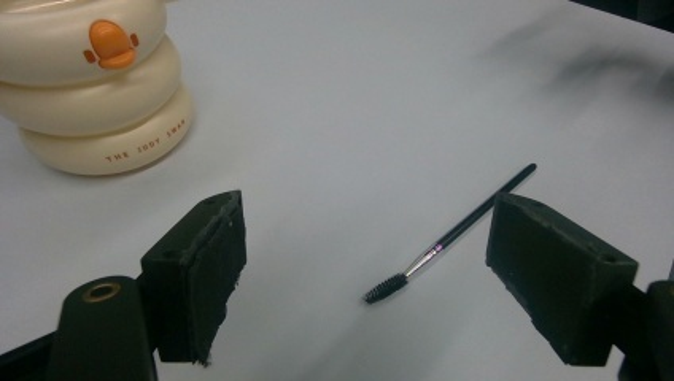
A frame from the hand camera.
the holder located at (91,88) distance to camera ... 0.175 metres
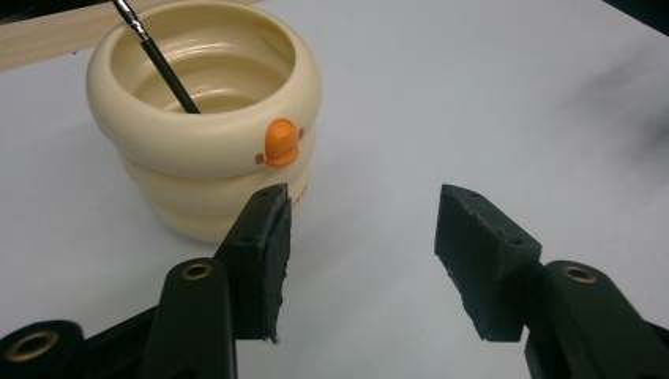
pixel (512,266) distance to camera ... 0.072 metres
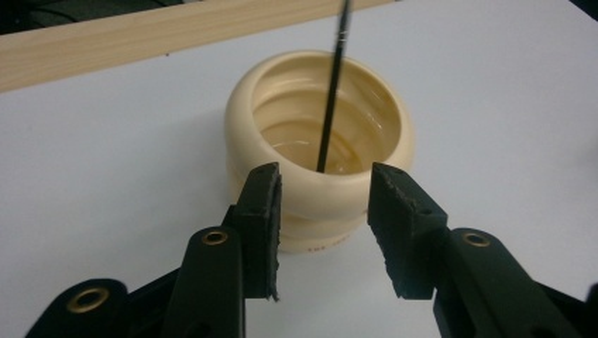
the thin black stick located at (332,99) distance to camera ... 0.196 metres
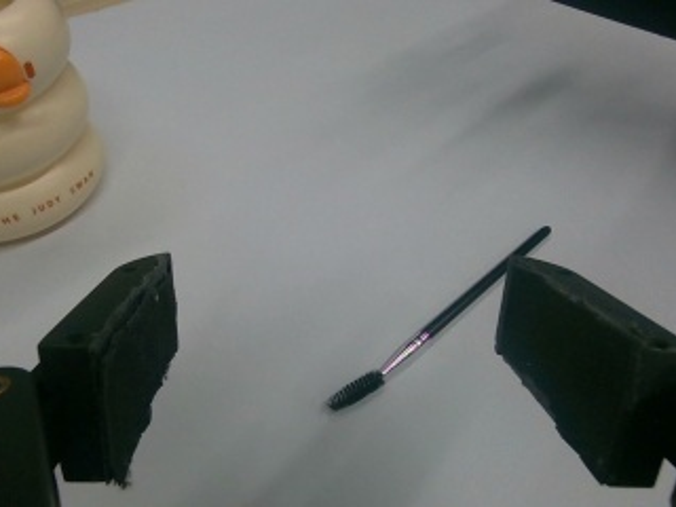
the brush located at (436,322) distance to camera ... 0.229 metres
